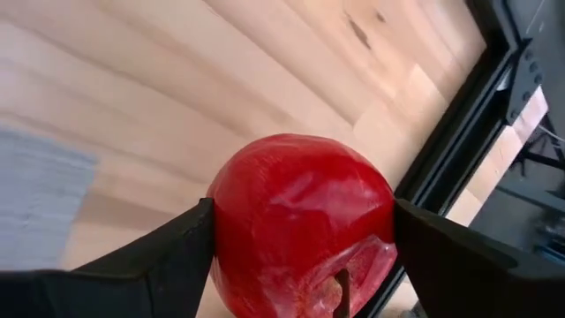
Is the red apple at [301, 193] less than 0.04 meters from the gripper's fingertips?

yes

